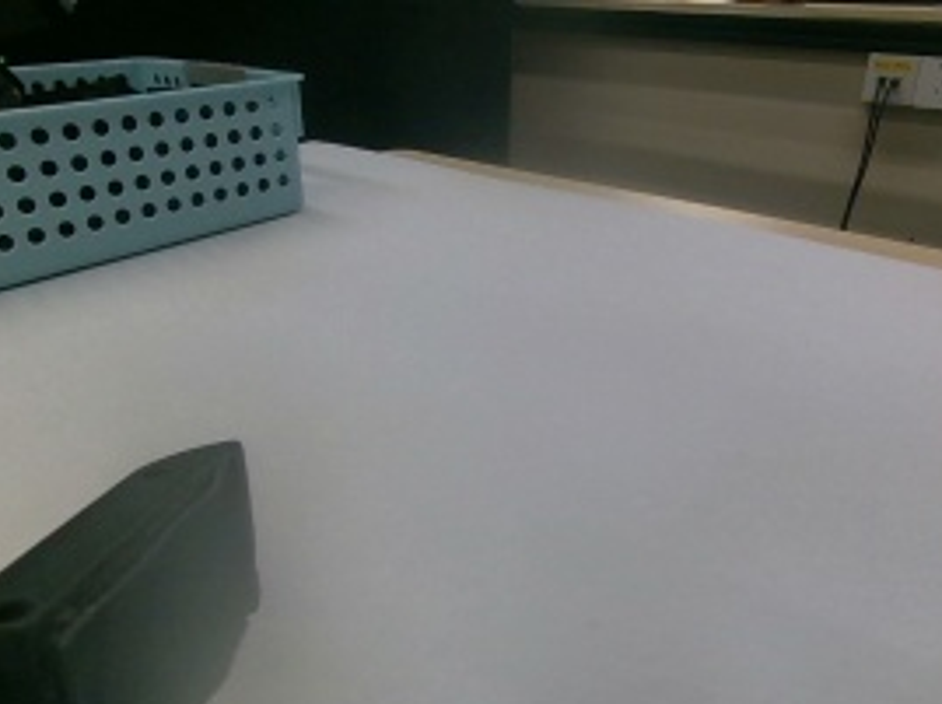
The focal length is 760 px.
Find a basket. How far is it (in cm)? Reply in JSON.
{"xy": [22, 173], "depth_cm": 37.0}
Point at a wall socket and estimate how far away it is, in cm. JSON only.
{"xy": [919, 82], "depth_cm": 126.9}
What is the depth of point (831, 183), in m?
1.427
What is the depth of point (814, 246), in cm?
44.2
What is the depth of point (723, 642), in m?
0.191
